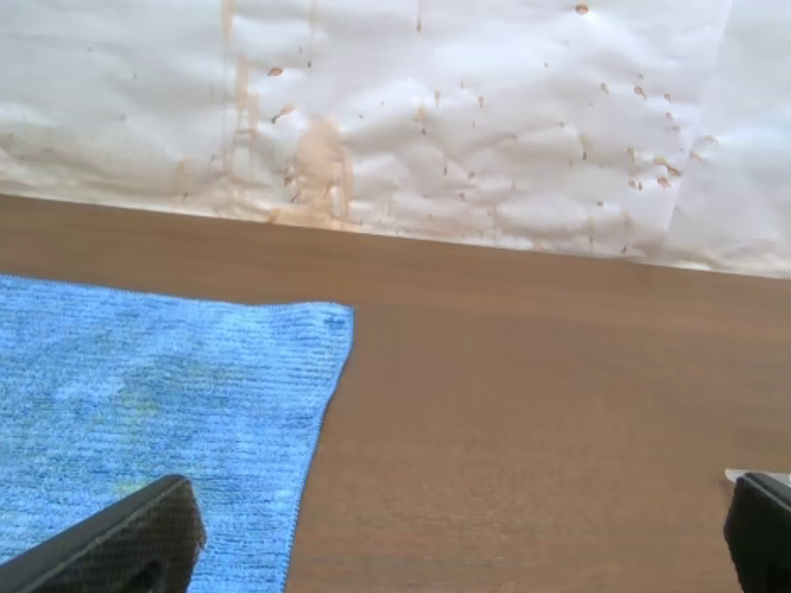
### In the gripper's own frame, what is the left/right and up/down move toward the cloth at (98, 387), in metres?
Left: 0.238 metres, down: 0.127 metres.

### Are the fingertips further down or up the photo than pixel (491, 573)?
Up.

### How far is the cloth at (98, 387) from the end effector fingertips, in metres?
0.337 metres.

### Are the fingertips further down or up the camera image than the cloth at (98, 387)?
Down.

